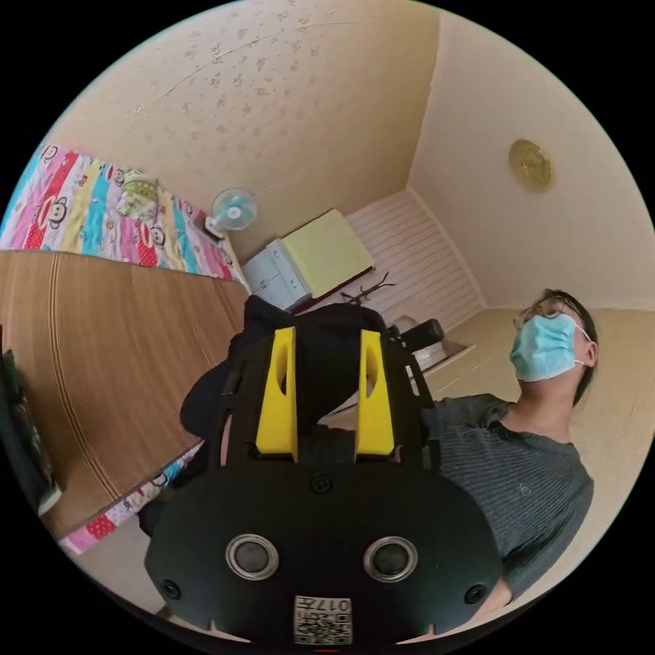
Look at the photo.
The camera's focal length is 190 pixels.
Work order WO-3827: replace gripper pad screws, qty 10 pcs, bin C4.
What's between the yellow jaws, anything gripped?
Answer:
Nothing appears to be gripped between the jaws.
Which is nearer to the camera, would you say: the small fan at pixel column 233, row 210 or the spot at pixel column 374, row 290?
Answer:
small fan at pixel column 233, row 210
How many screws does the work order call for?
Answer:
10 pcs
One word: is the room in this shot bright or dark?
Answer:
Bright
Checking: how far is the small fan at pixel column 233, row 210 from the spot at pixel column 329, row 256 (feet)? Number only.
Answer:
4.5
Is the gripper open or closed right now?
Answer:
The gripper is open, with a gap between its yellow jaws.
